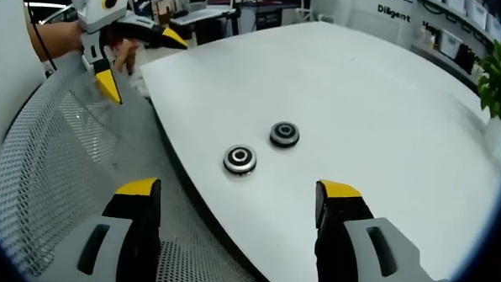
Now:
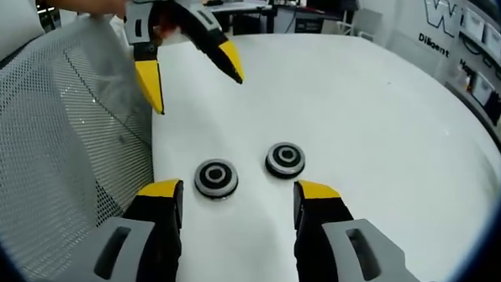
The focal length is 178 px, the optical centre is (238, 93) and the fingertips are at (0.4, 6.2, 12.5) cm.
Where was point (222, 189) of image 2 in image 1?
[246, 165]
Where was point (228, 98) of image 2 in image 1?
[213, 96]
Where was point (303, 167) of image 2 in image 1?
[298, 136]
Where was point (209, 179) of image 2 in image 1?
[236, 160]
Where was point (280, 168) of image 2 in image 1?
[282, 140]
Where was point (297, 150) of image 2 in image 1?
[291, 125]
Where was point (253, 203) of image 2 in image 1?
[269, 171]
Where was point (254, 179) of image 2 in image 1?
[265, 154]
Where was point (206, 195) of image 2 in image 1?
[235, 172]
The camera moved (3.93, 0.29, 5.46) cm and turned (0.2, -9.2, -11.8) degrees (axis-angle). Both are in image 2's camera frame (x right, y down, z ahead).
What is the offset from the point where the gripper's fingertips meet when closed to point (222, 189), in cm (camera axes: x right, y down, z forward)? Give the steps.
Match in image 1: (246, 165)
Lens distortion: large, but it has little effect on this depth
Without the rotation = (246, 165) rotated by (-0.2, 9.2, 11.8) degrees = (260, 170)
Parallax in x = 260 - 222 = 38 px
Pixels from centre = 260 - 238 = 22 px
Depth = (focal length * move right - pixels from centre * move ahead) / parallax = (178 * 3.93 - 22 * 5.46) / 38 = (699.54 - 120.12) / 38 = 579.42 / 38 = 15.2 cm
Right of the camera ≈ -1.6 cm
Down from the camera ≈ 9.1 cm
Offset = (right, down, depth) - fingertips = (-1.6, 9.1, 15.2) - (0.4, 6.2, 12.5) = (-2.0, 2.9, 2.7) cm
Would the fingertips close on that exact spot? no
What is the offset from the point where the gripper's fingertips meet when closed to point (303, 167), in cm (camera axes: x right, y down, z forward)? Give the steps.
Match in image 1: (298, 136)
Lens distortion: too large to triangulate
Depth ≈ 17.1 cm
Right of the camera ≈ 6.9 cm
Down from the camera ≈ 7.9 cm
Offset = (right, down, depth) - fingertips = (6.9, 7.9, 17.1) - (0.4, 6.2, 12.5) = (6.5, 1.7, 4.6) cm
Would the fingertips close on that exact spot? no
